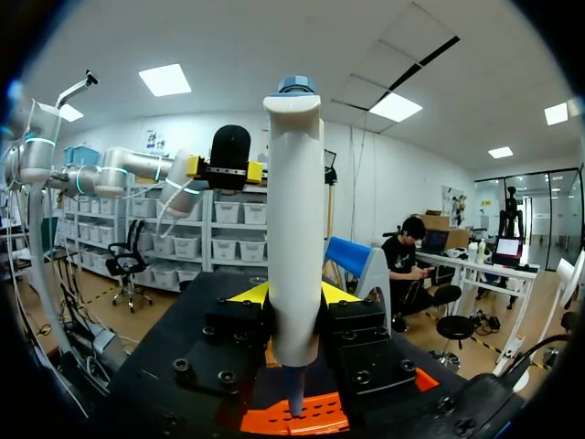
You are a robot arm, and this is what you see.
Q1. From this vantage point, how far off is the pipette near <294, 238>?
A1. ~0.08 m.

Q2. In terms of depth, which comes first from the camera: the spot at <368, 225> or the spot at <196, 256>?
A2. The spot at <196, 256>.

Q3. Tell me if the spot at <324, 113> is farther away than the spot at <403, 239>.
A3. Yes.

